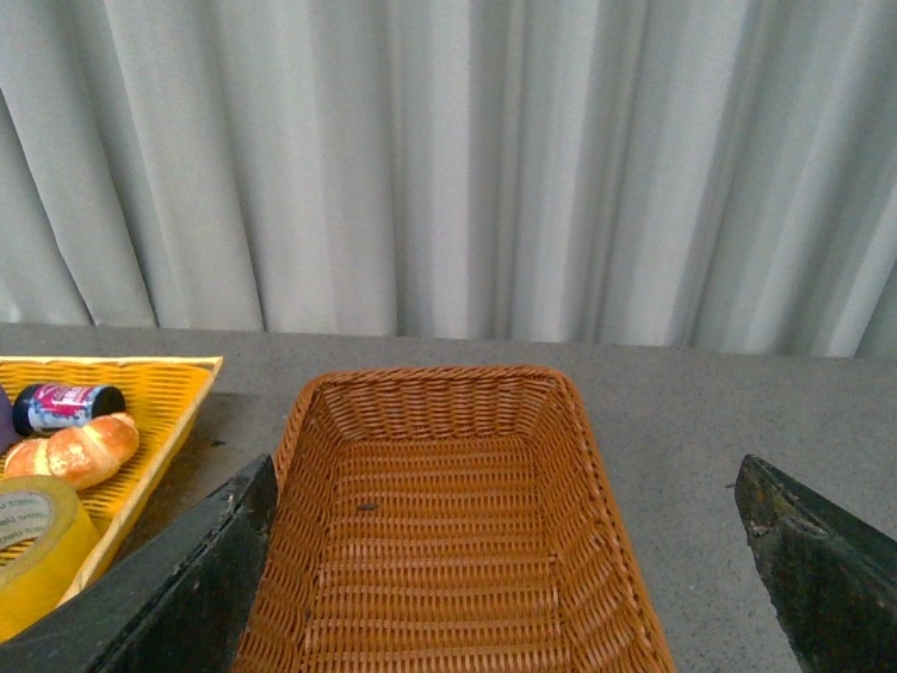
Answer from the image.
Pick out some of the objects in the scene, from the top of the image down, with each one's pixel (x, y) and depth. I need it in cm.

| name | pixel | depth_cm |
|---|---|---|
| yellow plastic basket | [164, 396] | 54.2 |
| purple object | [9, 436] | 50.4 |
| croissant | [90, 454] | 45.1 |
| yellow tape roll | [46, 511] | 38.3 |
| brown woven basket | [444, 519] | 42.9 |

